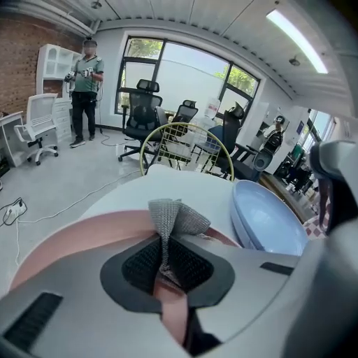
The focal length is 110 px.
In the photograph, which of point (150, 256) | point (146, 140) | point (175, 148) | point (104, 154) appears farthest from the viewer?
point (104, 154)

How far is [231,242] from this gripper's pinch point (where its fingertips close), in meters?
0.077

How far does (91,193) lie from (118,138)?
160.8 cm

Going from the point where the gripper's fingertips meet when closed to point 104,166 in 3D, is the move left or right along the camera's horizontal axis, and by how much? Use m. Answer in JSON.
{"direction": "left", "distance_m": 0.927}

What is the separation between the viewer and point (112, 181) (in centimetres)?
100.3

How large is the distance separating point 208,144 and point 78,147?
2.187 metres

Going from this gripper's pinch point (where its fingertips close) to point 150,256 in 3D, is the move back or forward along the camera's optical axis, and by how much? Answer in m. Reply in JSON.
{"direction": "back", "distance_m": 0.034}

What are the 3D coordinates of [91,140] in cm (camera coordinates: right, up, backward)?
(-164.8, 76.6, -154.5)

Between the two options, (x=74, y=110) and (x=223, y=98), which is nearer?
(x=74, y=110)

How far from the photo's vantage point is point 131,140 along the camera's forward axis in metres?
1.997

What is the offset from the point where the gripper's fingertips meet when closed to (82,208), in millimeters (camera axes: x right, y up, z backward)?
(-779, -195, -536)

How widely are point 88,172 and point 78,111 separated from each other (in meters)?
1.320

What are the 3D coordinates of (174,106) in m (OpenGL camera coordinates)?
(-0.067, 1.796, -2.341)

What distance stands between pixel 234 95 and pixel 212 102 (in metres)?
1.011

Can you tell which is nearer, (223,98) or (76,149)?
(76,149)

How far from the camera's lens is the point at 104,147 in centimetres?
147.1

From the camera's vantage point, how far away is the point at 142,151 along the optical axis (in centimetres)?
51.5

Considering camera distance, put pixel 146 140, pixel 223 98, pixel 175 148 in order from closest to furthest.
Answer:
pixel 146 140 → pixel 175 148 → pixel 223 98

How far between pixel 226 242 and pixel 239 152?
1133mm

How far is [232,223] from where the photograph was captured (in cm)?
17.4

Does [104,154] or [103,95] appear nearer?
[104,154]

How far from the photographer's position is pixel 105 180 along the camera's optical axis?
0.973m

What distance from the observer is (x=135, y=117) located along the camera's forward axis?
134.6cm

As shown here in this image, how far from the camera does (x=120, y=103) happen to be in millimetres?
2139

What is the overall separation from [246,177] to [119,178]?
54.86 inches

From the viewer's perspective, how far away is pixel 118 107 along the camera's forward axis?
7.205ft

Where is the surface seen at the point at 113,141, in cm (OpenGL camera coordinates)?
(-124.6, 74.2, -174.9)
